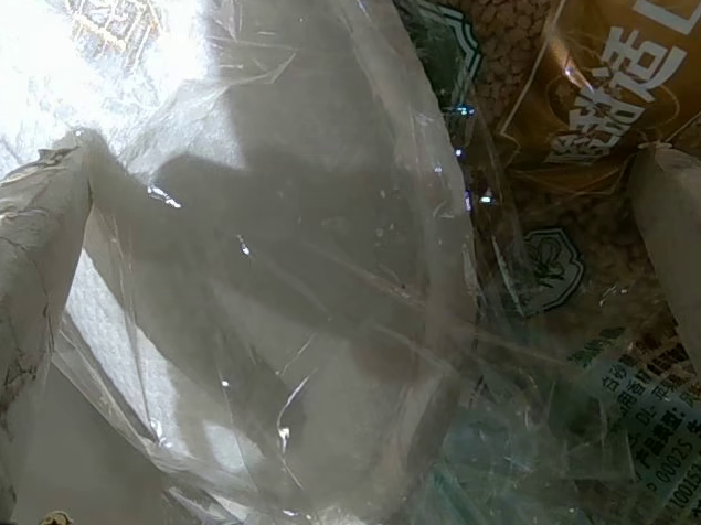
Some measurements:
depth of pixel (641, 124): 0.12 m
depth of pixel (293, 436): 0.14 m
depth of pixel (294, 240): 0.12 m
depth of pixel (264, 495): 0.15 m
depth of pixel (284, 261): 0.13 m
depth of pixel (125, 95): 0.13 m
camera depth of pixel (541, 8): 0.12 m
Distance (pixel (264, 495), pixel (641, 124)): 0.10 m
